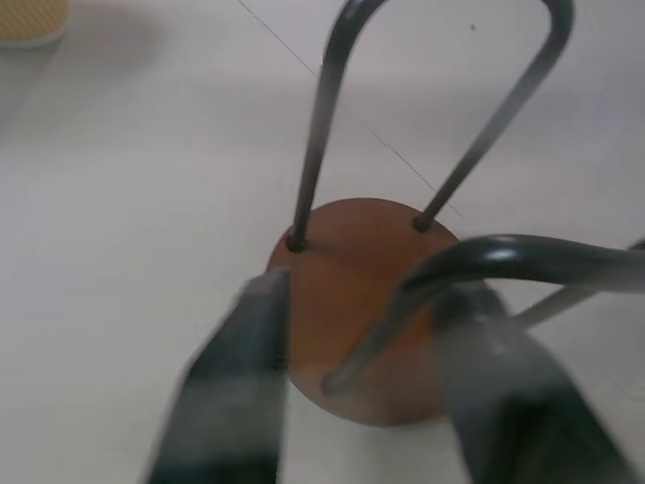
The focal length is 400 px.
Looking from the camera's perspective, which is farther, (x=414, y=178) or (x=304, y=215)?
(x=414, y=178)

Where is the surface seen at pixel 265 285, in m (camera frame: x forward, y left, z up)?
(0.083, 0.011, -0.009)

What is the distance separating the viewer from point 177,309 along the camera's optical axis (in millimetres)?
168

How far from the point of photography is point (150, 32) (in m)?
0.257

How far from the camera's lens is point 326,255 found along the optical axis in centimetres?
16.2

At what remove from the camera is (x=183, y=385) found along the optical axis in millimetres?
61

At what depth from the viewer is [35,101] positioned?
21.6 centimetres

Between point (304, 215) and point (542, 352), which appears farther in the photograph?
point (304, 215)

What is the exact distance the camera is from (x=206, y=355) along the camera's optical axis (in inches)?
2.53

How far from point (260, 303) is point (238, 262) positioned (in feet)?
0.361

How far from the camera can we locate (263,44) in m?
0.269

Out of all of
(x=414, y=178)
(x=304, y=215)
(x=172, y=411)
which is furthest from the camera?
(x=414, y=178)

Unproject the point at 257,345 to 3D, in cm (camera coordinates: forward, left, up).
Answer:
(6.5, 1.0, -1.7)

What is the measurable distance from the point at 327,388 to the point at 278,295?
8.8cm

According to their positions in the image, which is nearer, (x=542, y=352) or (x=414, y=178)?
(x=542, y=352)

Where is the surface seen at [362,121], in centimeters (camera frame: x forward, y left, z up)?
(24.6, -2.8, 7.4)

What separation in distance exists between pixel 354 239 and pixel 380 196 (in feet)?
0.162

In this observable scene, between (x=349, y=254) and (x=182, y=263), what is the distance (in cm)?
7.5

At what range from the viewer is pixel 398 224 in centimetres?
19.6

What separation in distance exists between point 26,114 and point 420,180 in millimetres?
218

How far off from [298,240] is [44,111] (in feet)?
0.545

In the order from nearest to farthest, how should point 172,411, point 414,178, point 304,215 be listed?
point 172,411 < point 304,215 < point 414,178

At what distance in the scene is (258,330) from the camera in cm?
6.7
